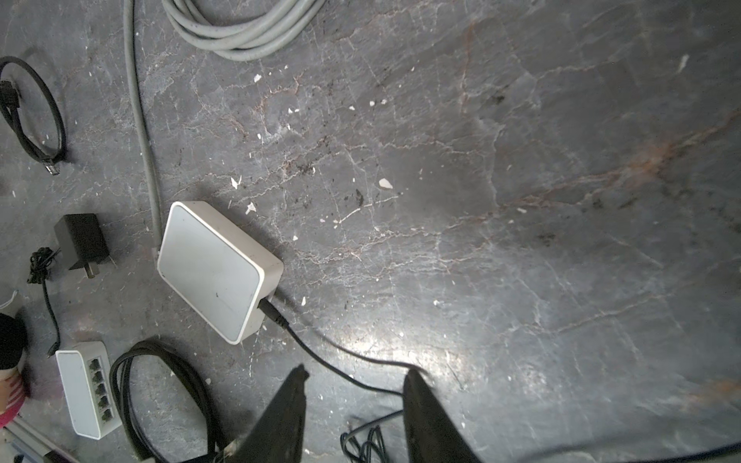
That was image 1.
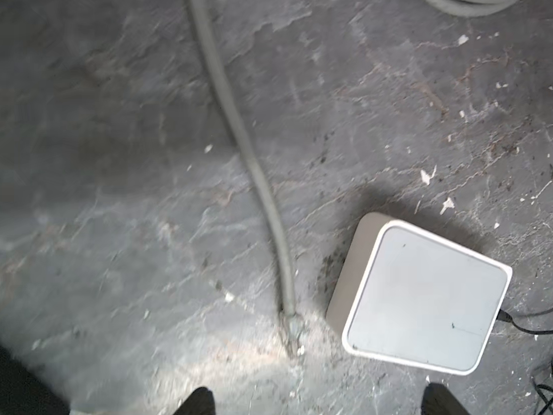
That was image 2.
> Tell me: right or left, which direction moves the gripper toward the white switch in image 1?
Left.
